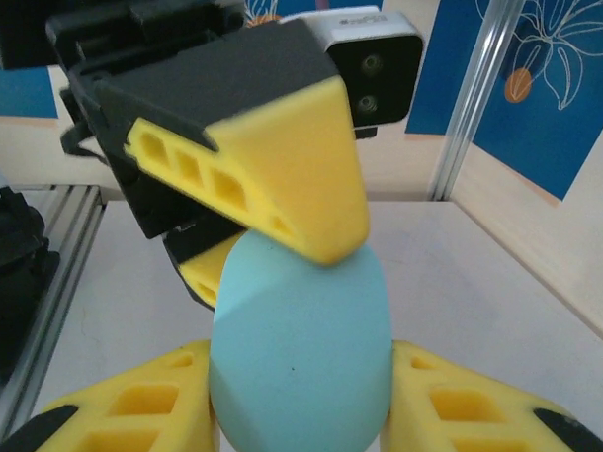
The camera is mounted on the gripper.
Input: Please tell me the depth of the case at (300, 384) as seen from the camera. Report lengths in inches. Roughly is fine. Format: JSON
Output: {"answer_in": 3}
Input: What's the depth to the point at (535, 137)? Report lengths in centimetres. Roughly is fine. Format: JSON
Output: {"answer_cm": 67}
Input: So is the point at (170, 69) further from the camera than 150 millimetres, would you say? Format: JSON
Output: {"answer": false}
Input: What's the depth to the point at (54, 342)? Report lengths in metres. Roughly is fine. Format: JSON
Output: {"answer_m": 0.43}
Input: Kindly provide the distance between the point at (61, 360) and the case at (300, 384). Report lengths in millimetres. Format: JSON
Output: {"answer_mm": 432}
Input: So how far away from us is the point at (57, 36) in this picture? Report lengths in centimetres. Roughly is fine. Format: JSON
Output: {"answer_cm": 11}
